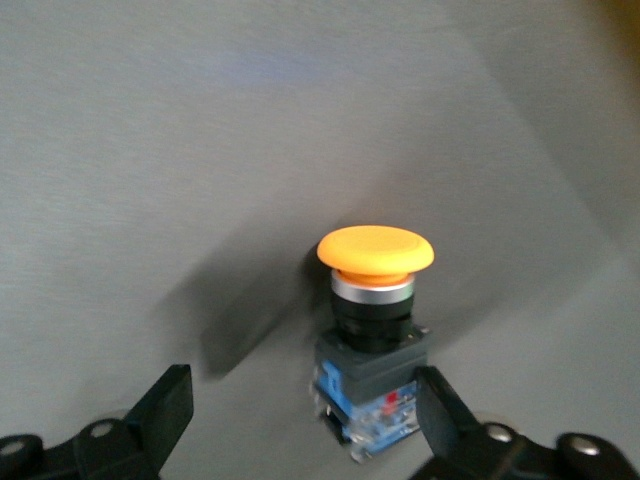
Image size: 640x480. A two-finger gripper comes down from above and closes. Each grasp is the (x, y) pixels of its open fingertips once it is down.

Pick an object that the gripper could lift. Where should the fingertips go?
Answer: [[288, 340], [439, 326]]

